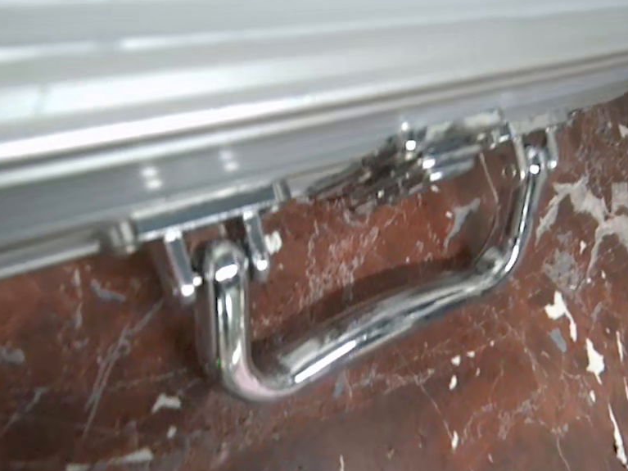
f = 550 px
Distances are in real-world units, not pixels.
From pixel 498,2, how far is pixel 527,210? 7.4cm
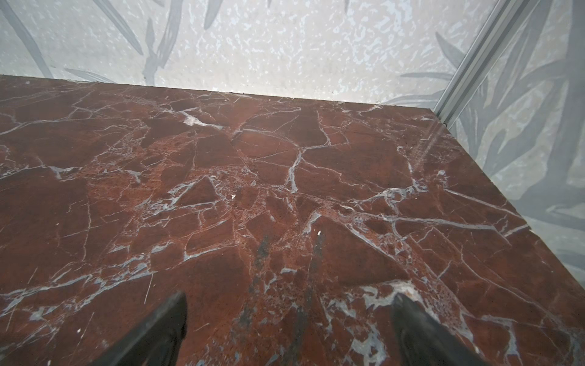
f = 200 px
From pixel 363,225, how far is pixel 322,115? 21.1cm
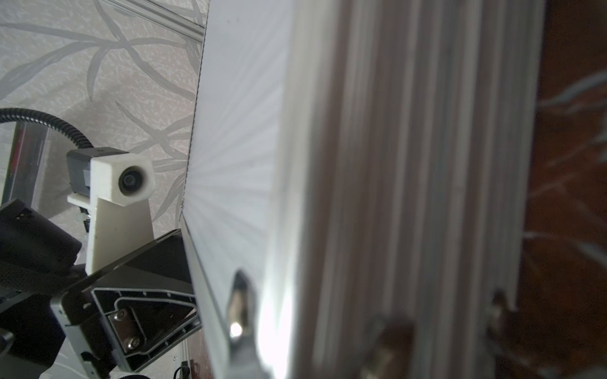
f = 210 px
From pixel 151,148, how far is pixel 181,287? 57.3cm
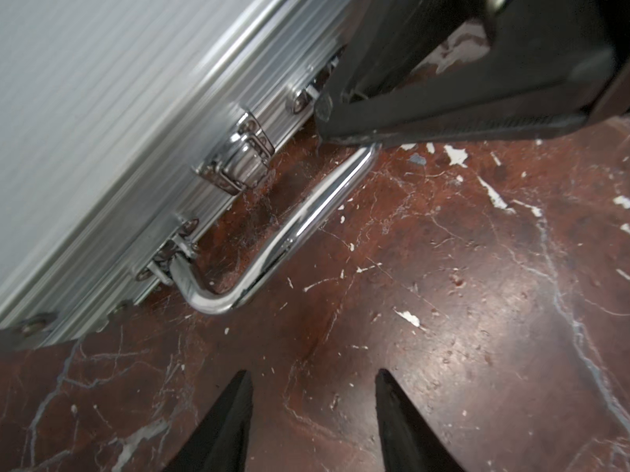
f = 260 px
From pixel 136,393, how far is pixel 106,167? 12.6cm
